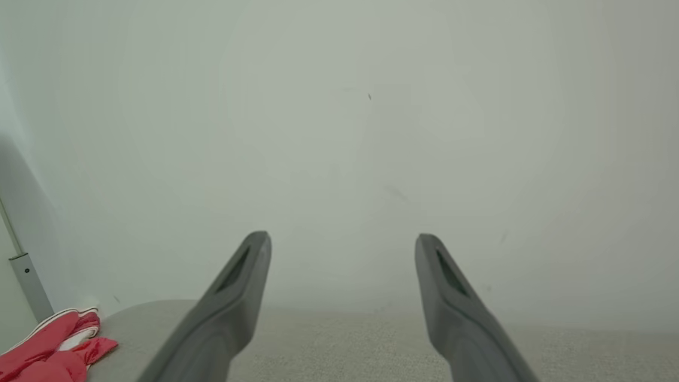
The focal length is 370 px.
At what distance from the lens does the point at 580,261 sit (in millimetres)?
523

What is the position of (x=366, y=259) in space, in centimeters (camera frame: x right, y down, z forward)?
(4.9, 12.6, 67.7)

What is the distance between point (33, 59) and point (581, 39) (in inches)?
43.35

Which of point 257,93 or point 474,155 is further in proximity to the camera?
point 257,93

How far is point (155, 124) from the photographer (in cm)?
77.5

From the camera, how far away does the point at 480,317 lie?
74mm

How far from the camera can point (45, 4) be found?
77.4cm

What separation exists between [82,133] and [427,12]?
83.1cm

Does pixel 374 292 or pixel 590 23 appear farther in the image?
pixel 374 292

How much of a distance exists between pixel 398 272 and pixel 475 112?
0.305 meters

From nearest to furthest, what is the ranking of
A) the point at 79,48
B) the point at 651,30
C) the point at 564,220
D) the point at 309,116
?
1. the point at 651,30
2. the point at 564,220
3. the point at 309,116
4. the point at 79,48

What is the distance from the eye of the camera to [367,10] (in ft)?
1.742

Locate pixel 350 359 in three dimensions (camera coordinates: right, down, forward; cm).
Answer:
(0.9, 15.1, 33.0)

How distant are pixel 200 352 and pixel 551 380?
0.935ft

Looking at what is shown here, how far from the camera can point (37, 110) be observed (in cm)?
92.1

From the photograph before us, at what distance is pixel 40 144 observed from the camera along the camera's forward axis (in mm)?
954

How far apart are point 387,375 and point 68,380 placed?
312mm

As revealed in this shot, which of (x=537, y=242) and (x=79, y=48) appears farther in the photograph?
(x=79, y=48)

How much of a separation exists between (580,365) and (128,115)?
0.873m

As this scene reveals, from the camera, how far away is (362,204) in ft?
2.099

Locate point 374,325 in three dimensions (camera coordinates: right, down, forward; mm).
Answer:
(36, 139, 380)

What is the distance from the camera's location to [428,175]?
574 mm

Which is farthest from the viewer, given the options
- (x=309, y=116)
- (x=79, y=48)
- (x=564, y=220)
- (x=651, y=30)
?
(x=79, y=48)
